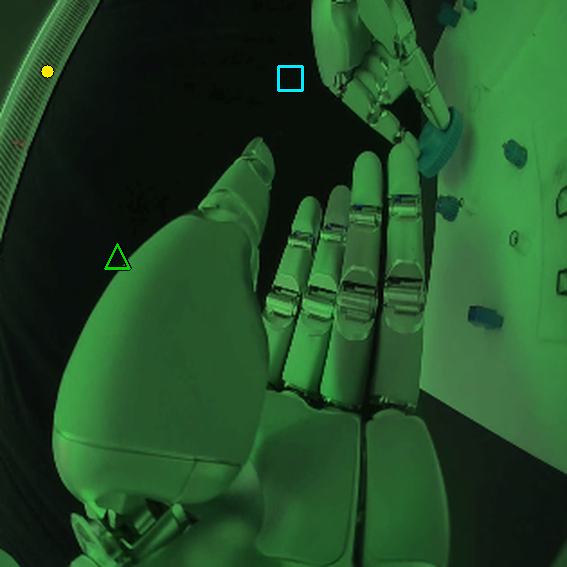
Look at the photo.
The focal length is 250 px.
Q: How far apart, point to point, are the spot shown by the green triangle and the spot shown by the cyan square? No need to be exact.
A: 71 cm.
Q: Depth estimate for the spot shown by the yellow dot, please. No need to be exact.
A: 70 cm.
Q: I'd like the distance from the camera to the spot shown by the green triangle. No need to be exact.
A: 66 cm.
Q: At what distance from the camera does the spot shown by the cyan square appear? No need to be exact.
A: 64 cm.
